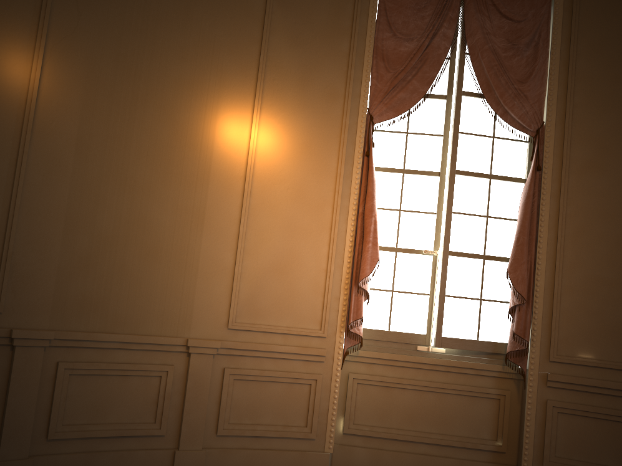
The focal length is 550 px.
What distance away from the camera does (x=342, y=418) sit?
411 centimetres

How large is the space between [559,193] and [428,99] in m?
1.24

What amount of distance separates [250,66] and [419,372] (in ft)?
8.38

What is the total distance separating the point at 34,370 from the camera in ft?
10.4

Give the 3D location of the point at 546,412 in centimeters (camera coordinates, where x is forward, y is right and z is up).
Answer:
(368, 161, -123)

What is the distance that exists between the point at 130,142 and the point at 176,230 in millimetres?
622

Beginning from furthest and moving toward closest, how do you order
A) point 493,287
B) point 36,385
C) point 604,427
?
point 493,287, point 604,427, point 36,385

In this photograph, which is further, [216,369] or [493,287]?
[493,287]

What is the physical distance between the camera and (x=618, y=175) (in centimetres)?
375

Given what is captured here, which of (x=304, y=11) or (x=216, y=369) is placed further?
(x=304, y=11)

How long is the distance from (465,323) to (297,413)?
4.56ft

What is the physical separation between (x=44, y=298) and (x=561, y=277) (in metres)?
3.32

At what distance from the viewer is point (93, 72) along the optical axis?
3.49 metres

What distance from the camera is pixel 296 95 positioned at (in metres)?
4.07

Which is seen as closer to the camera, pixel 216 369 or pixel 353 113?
pixel 216 369

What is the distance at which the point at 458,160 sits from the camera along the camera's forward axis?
13.7 ft

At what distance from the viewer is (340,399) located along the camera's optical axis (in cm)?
413

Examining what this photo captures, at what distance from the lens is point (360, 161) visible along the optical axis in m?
4.09

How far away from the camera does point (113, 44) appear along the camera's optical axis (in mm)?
3568

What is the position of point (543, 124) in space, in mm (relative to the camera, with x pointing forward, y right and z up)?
(4013, 1702, 792)

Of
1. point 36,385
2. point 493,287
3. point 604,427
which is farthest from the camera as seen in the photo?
point 493,287

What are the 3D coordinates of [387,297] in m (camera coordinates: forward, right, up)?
(4.20, 0.58, -0.49)

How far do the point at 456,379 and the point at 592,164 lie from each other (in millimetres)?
1827
